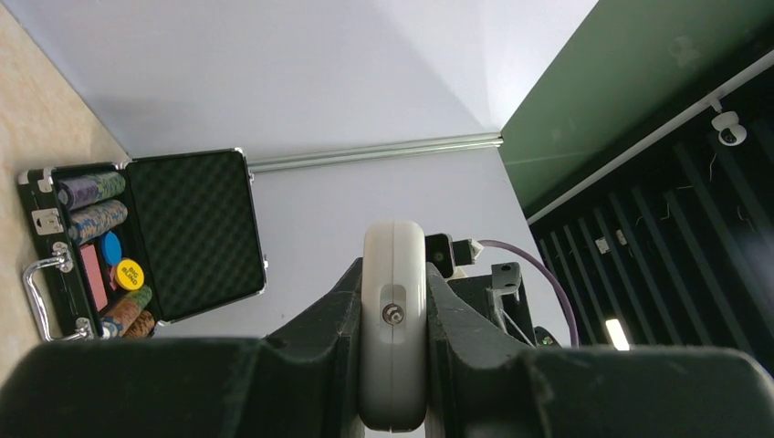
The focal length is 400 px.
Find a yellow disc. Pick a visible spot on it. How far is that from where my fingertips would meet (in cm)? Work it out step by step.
Where the fingertips would meet: at (393, 270), depth: about 14.9 cm
Yellow disc: at (130, 276), depth: about 62.2 cm
Ahead = object depth - fingertip depth = 62.2 - 14.9 = 47.3 cm
Right of the fingertips: about -42.0 cm
Down from the fingertips: about 7.1 cm
Total distance = sqrt(ahead^2 + right^2 + down^2) = sqrt(47.3^2 + (-42.0)^2 + 7.1^2) = 63.7 cm
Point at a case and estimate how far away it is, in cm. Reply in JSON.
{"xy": [186, 233], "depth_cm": 72.6}
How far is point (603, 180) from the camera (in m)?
2.24
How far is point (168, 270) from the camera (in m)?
0.71
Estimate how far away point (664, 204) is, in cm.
208.1
